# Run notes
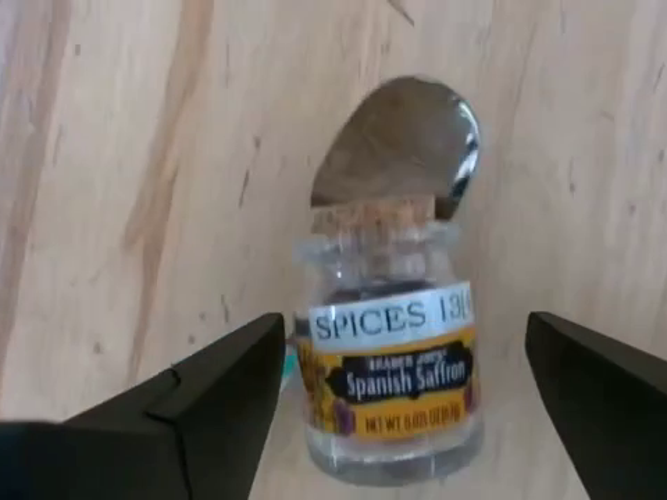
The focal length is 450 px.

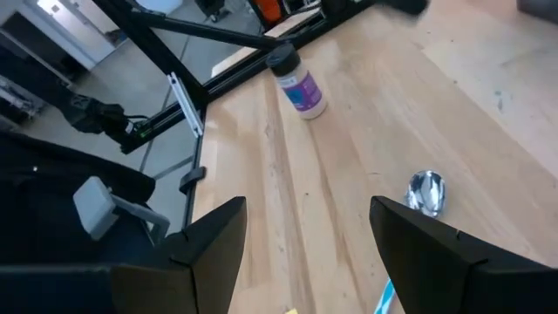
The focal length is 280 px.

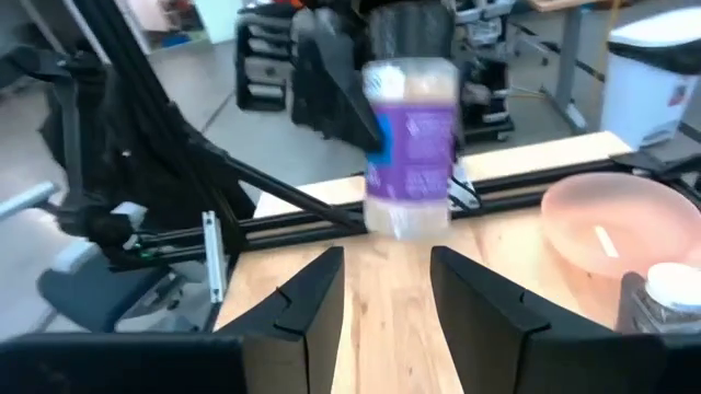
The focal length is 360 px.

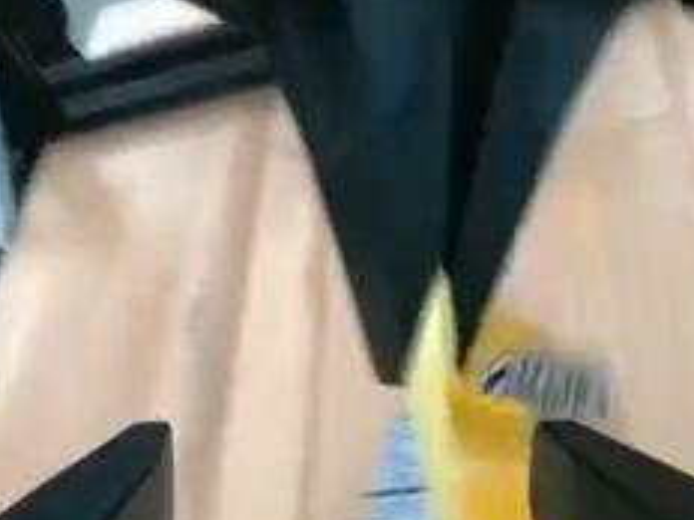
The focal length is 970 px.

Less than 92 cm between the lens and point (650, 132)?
yes

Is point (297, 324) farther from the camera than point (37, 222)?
no

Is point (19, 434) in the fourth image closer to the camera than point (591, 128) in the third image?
yes

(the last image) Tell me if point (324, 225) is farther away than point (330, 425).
yes

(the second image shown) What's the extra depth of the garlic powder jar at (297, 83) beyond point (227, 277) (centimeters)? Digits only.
31.5

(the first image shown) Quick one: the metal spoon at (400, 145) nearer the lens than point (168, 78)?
yes

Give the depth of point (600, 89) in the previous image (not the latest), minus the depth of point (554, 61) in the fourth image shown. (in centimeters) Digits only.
226.9

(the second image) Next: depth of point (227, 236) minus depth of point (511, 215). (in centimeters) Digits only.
-15.6

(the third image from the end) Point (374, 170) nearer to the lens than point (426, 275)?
no

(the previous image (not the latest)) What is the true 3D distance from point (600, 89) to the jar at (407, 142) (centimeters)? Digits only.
288.7

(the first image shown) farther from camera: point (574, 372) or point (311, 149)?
point (311, 149)

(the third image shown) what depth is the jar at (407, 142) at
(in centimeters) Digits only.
17.3

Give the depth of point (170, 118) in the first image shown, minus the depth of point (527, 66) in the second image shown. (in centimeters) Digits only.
-16.8

